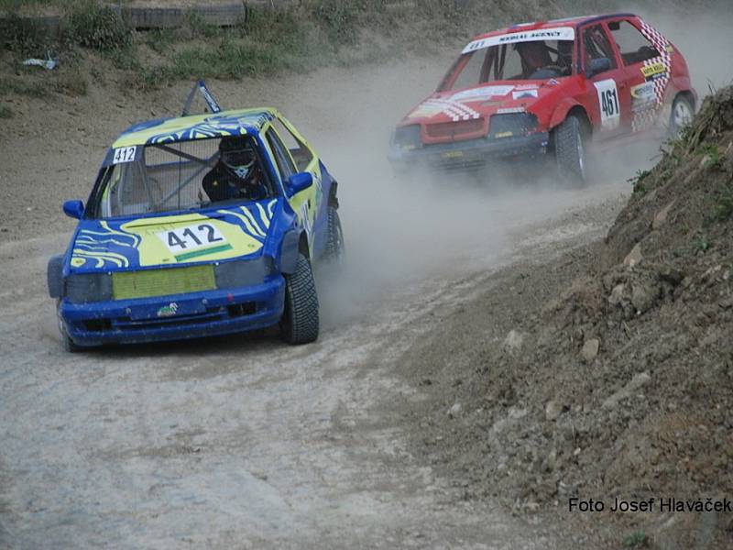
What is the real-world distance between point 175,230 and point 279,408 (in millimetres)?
3260

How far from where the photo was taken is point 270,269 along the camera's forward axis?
55.6 ft

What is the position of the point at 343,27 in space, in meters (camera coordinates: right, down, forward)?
(-0.43, -4.55, 48.06)

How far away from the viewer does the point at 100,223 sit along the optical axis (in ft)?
59.5

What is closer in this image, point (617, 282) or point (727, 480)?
point (727, 480)

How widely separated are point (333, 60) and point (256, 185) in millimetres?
27445

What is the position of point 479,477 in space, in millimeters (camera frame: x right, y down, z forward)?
(510, 911, 11773)

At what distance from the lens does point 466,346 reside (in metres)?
15.7

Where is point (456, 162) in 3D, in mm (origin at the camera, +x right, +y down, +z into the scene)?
(928, -1154, 26828)

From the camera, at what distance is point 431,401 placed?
1424cm

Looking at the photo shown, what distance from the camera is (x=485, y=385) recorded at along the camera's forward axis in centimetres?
1379

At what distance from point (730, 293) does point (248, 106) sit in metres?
27.8

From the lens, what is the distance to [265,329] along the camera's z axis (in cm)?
1878

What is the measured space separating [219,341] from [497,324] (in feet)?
9.13

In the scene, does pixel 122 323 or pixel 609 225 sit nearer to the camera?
pixel 122 323

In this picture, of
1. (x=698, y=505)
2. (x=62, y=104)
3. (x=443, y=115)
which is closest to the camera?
(x=698, y=505)

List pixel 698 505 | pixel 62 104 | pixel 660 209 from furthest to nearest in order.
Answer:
pixel 62 104, pixel 660 209, pixel 698 505

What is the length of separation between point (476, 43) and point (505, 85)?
70.4 inches

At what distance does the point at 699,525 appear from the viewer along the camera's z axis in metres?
9.65

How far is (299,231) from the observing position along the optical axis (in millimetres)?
17859

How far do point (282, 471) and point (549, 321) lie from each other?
2.35 meters

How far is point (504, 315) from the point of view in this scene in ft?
53.6

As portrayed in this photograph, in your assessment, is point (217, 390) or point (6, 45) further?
point (6, 45)
